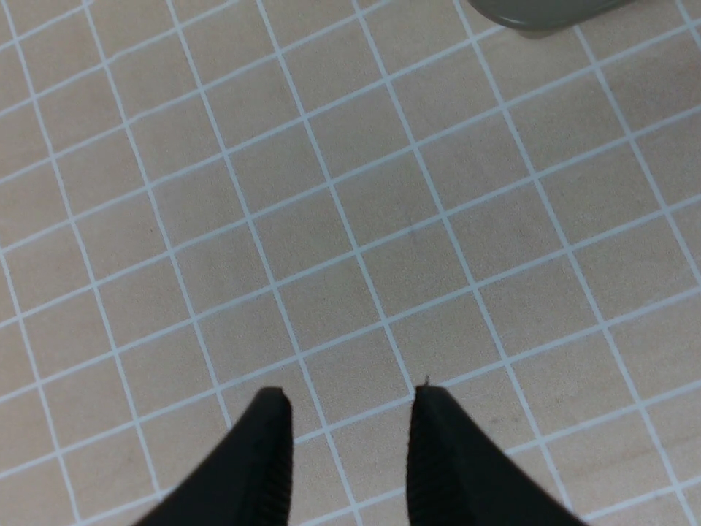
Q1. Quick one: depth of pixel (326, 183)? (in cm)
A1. I'd say 34.7 cm.

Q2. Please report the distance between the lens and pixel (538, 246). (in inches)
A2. About 12.8 in.

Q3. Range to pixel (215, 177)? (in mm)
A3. About 358 mm.

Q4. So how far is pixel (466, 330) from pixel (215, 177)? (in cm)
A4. That's roughly 15.7 cm.

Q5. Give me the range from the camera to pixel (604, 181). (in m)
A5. Close to 0.324 m.

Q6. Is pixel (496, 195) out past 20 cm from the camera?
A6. yes

